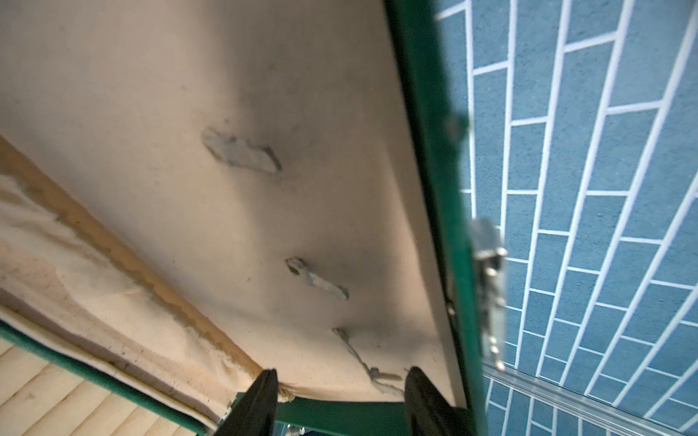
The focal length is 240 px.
* **distant one of pixel 528,70, pixel 197,334:** Pixel 528,70.
* **estimated depth of pixel 141,210:** 85 mm.
* **pixel 144,167 depth:** 71 mm.
* **pixel 563,296 vs pixel 80,302 depth delta:** 300 mm.
* **pixel 80,302 to pixel 197,334 straight line:** 50 mm.
